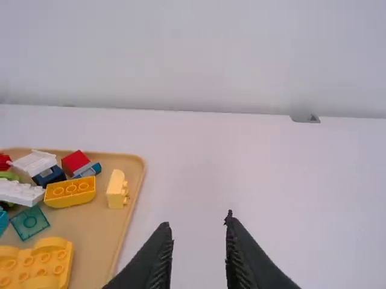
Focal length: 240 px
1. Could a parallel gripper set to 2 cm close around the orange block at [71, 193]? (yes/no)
no
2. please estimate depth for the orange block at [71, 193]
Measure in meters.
0.324 m
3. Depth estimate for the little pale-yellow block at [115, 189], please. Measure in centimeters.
31.7 cm
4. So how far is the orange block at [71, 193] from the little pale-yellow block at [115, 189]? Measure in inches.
2.5 in
